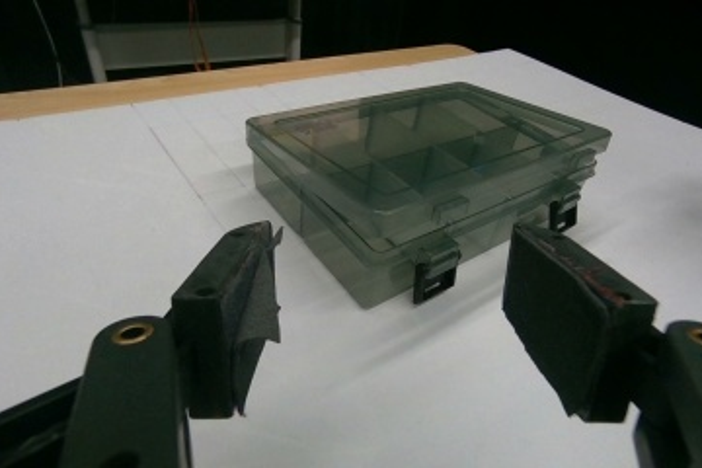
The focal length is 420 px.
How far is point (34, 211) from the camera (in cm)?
24.1
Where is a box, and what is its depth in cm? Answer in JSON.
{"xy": [361, 199], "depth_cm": 18.9}
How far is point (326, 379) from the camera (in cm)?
18.3
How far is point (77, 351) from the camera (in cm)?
17.8
